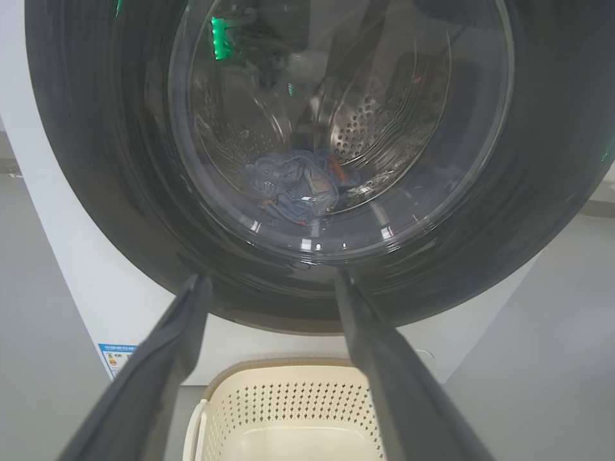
Estimate depth: the clothes at (295,186).
approximately 406 mm
Along the viewing direction, how far away is the surface at (445,134)?
approximately 340 mm
I need to know: is the surface at (77,238) nearer the camera than the surface at (525,355) is? Yes or no?
yes
Tell me if the surface at (297,396) is farther away than the surface at (211,201). Yes or no?
yes
Camera distance of the surface at (92,392)?
approximately 476 mm
Give me the range from the camera to the surface at (141,43).
approximately 248 mm
